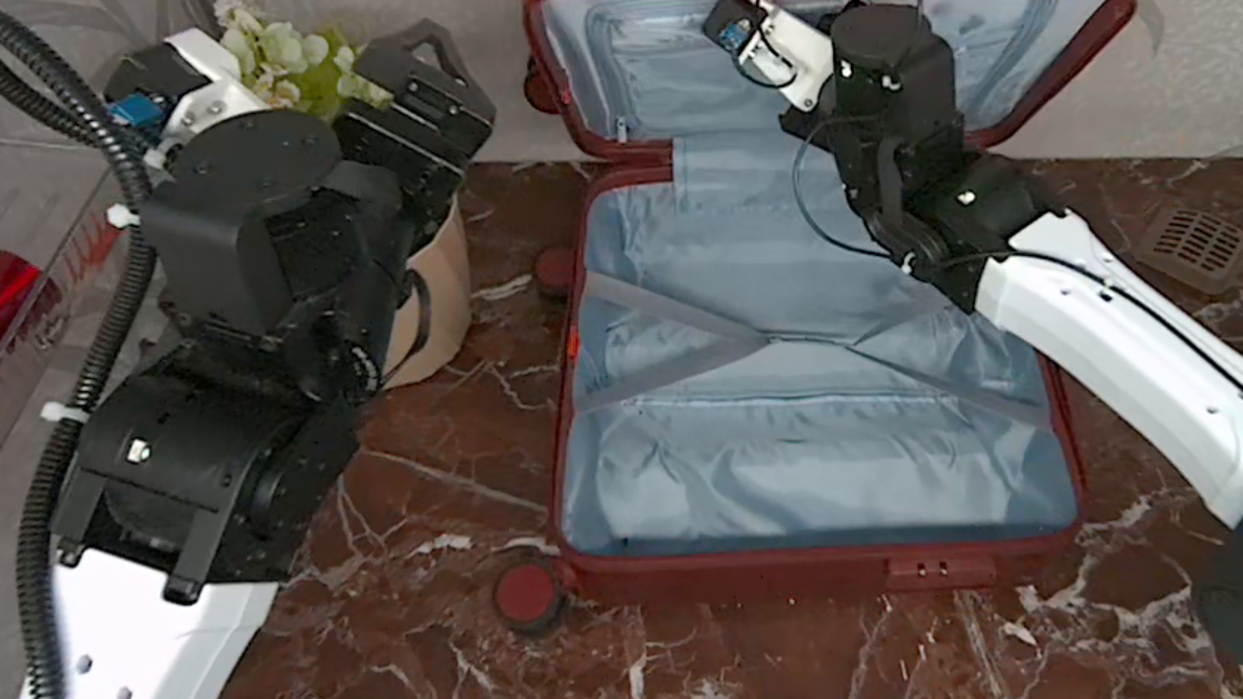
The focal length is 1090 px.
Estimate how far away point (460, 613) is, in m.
0.909
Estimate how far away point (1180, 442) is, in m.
0.543
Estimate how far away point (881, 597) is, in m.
0.912
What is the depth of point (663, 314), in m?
1.010
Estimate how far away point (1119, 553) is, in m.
0.945
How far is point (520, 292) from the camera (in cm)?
113.1
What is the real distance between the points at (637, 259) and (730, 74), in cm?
47.9
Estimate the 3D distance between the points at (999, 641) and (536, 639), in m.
0.378
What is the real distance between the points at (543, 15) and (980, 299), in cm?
37.6
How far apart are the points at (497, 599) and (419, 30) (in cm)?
49.5
